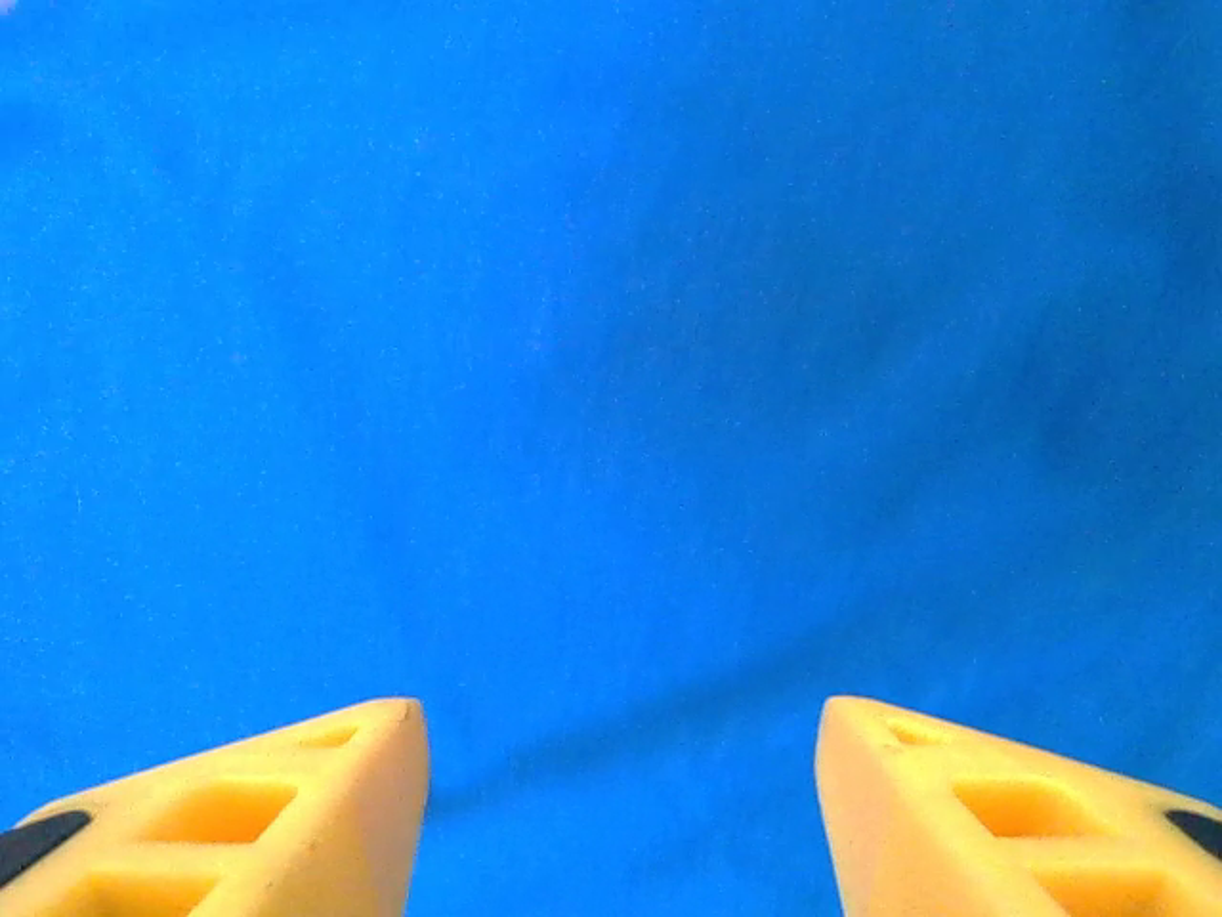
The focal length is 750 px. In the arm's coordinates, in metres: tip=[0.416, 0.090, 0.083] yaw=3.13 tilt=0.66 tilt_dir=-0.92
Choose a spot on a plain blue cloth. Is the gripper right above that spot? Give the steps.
Plain blue cloth: pixel (625, 381)
Where the gripper would land: (754, 642)
Gap right in the picture ≈ -0.028 m
Gap up in the picture ≈ 0.054 m
Picture right, in the arm's axes = (cos(yaw), sin(yaw)) = (cos(3.13), sin(3.13)) = (-1.000, 0.012)
Picture up, in the arm's axes = (-sin(yaw), cos(yaw)) = (-0.012, -1.000)
Move = gap right * picture right + gap up * picture up = -0.028 * (-1.000, 0.012) + 0.054 * (-0.012, -1.000) = (0.027, -0.054) m
Goal = tip + move = (0.416, 0.090) + (0.027, -0.054) = (0.443, 0.036) m
Distance to move = sqrt(0.027^2 + (-0.054)^2) = 0.060 m
Lined up (within 0.02 m)? 0.060 >= 0.02, so no
